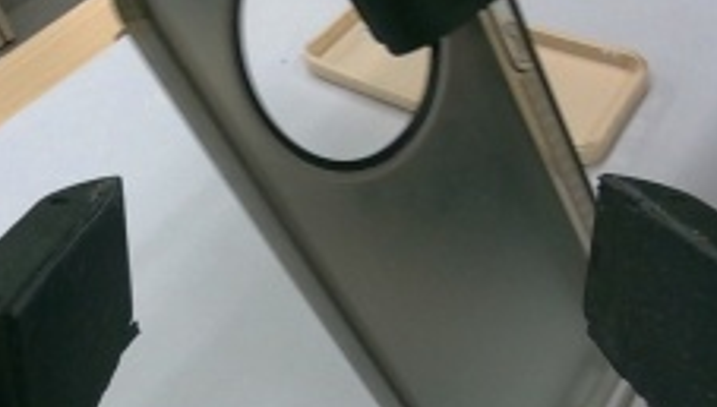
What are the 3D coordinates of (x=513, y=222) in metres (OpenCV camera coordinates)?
(0.039, 0.005, 0.179)

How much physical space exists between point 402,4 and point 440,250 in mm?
57

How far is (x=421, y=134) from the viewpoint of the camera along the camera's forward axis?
15.4 cm

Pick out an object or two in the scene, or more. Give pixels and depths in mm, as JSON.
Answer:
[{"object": "beige phone case", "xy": [585, 83], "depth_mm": 352}]

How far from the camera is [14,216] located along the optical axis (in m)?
0.34

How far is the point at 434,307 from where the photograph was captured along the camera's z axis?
0.16 m

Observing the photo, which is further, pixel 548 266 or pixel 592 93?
pixel 592 93

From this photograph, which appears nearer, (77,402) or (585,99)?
(77,402)

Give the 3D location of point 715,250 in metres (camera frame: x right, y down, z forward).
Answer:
(0.036, 0.005, 0.073)

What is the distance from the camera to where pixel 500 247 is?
0.18 metres

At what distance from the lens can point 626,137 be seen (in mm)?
329

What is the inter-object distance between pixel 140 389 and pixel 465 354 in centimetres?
15.3

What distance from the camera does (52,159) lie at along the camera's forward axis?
1.188 ft

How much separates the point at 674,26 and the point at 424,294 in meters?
0.29

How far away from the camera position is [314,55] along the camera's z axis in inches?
15.34

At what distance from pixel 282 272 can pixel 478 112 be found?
0.15m

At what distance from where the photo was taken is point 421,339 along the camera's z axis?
6.22 inches

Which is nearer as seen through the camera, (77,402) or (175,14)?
(77,402)
